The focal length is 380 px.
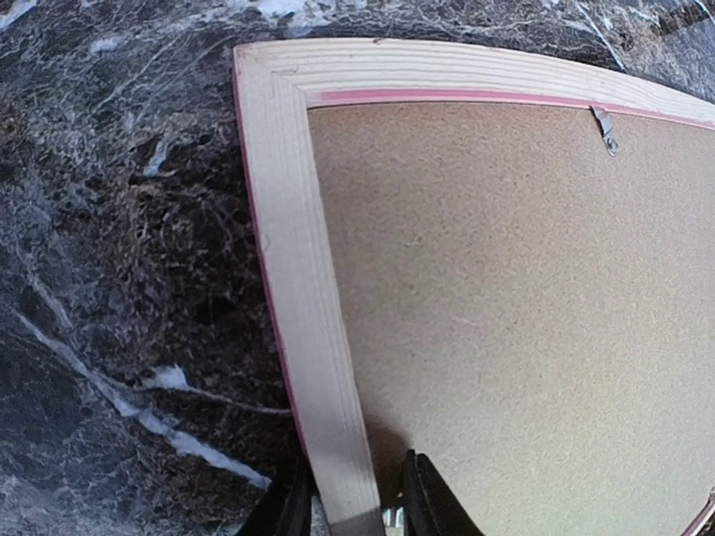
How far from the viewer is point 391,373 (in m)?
0.102

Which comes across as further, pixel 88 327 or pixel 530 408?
pixel 530 408

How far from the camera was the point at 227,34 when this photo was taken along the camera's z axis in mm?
89

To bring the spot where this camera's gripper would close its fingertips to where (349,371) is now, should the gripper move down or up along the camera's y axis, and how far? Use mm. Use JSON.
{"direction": "up", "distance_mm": 30}

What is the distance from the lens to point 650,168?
135mm

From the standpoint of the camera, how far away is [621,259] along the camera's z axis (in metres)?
0.128

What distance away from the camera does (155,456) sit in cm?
8.7

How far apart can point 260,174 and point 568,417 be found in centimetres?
13.4

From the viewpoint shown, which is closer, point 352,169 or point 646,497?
point 352,169

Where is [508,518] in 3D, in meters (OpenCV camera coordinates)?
(0.061, 0.095, 0.116)

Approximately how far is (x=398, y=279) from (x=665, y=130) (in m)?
0.172

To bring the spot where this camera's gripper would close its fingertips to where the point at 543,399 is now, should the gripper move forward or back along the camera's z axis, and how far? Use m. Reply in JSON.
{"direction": "forward", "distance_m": 0.025}

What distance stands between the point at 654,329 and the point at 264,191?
6.97 inches

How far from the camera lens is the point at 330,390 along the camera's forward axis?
0.088 meters

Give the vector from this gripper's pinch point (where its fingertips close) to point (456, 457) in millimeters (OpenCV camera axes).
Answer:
(32, 5, 16)

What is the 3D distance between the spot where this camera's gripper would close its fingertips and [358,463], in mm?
5

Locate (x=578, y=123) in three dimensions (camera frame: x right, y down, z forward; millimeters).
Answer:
(87, -55, 120)

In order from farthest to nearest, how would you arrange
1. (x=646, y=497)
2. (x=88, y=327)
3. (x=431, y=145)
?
(x=646, y=497), (x=431, y=145), (x=88, y=327)

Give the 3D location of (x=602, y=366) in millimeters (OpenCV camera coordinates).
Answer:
(102, 39, 126)

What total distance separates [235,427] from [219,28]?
109 millimetres

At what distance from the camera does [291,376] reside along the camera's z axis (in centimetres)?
8.6

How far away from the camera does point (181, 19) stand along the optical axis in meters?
0.085

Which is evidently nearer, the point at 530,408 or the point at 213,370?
the point at 213,370

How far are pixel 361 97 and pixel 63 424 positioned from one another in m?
0.121

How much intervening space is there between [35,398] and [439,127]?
0.455 ft

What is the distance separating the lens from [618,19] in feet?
0.453

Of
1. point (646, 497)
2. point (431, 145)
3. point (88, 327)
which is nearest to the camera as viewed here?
point (88, 327)
